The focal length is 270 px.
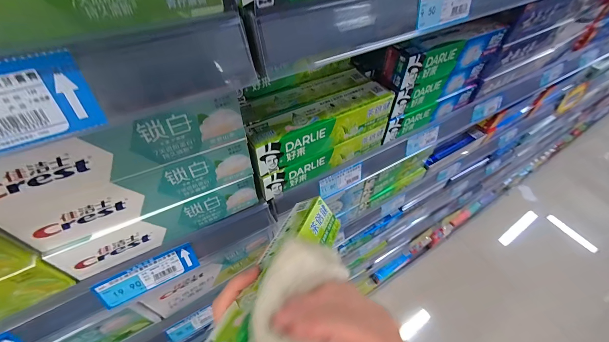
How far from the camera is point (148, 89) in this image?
0.190 metres

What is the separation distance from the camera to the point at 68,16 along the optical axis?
5.55 inches

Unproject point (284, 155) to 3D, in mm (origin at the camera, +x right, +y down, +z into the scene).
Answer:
(-24, -18, 312)

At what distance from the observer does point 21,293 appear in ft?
0.818

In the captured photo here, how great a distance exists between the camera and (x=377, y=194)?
1.882 ft

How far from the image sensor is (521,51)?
1.481 feet

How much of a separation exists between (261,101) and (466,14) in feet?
0.791

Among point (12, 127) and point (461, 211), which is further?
point (461, 211)

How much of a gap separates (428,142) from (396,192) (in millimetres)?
182

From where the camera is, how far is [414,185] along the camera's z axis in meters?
0.666

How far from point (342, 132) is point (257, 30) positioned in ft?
0.605

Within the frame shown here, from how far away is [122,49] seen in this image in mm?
165

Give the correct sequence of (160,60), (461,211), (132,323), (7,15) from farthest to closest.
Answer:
(461,211) > (132,323) > (160,60) > (7,15)

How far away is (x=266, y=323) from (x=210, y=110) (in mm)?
172

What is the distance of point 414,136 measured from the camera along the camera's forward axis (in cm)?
44.8

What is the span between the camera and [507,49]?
0.422 meters

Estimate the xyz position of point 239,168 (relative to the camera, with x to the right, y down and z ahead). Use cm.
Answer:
(-7.1, -0.3, 28.9)

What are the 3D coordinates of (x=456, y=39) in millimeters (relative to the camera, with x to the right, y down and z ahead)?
(196, -169, 345)

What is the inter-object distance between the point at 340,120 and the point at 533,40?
0.393m

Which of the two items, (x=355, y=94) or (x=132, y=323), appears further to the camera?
(x=132, y=323)

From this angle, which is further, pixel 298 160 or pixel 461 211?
pixel 461 211

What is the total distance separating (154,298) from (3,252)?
226 millimetres

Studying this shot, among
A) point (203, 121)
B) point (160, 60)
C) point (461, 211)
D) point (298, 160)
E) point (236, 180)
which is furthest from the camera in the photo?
point (461, 211)
